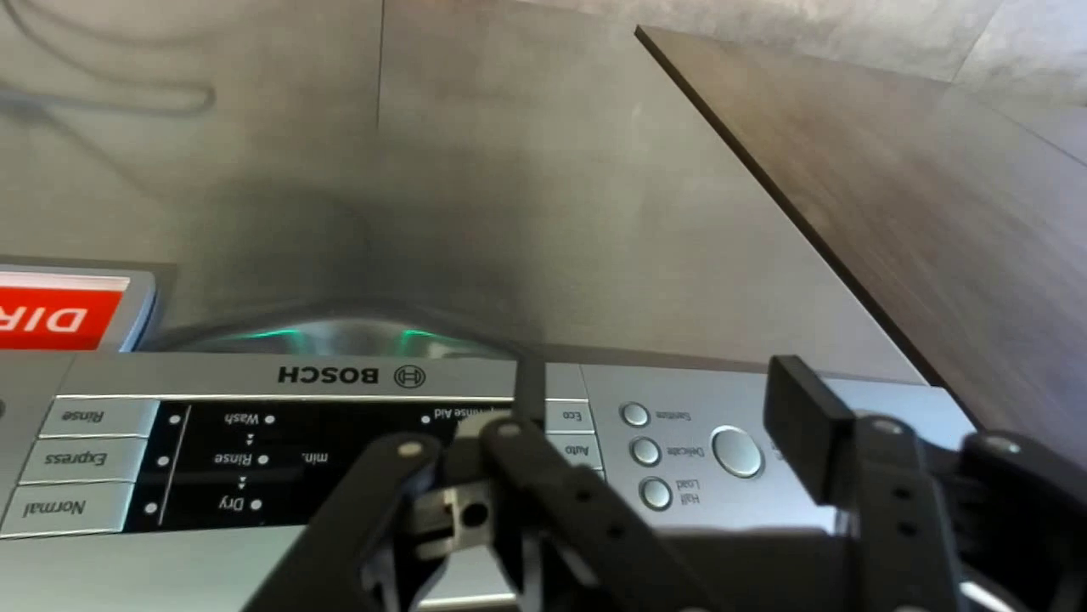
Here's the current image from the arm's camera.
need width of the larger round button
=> 23 millimeters
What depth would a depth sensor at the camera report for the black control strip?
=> 204 millimeters
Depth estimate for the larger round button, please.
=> 250 millimeters
